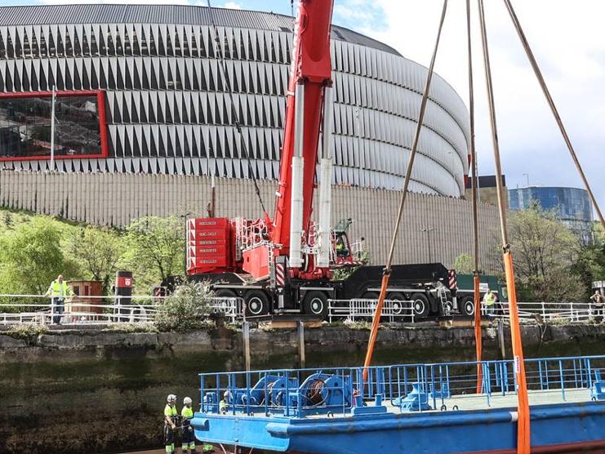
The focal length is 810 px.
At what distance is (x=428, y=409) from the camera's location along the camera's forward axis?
17.0 m

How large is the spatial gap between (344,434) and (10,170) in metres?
58.2

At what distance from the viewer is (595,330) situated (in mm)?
33748

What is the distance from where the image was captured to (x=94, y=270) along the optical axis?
51114mm

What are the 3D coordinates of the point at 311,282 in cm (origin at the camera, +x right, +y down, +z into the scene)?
(33, 200, 2895)

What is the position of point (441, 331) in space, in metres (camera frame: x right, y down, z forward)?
(5.10, 3.85, 29.65)

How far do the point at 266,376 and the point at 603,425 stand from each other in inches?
301

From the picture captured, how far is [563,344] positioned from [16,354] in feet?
69.5

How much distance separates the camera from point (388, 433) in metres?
15.9

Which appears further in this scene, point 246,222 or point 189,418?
point 246,222

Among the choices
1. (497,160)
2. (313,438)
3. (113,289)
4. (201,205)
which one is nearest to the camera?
(313,438)

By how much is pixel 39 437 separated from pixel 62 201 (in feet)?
159

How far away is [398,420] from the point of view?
52.3ft

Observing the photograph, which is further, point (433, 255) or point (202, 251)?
point (433, 255)

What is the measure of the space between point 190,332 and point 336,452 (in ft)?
31.4

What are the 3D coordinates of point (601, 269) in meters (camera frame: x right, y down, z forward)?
(28.32, 3.99, 76.03)

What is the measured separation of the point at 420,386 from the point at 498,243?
198 ft

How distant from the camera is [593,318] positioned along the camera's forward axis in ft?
116

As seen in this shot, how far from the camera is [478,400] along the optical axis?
2031cm

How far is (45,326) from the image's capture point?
22.4 metres

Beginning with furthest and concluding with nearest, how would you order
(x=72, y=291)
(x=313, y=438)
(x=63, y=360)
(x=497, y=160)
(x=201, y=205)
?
(x=201, y=205)
(x=72, y=291)
(x=63, y=360)
(x=497, y=160)
(x=313, y=438)

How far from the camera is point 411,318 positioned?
102 ft

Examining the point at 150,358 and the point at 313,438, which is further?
the point at 150,358
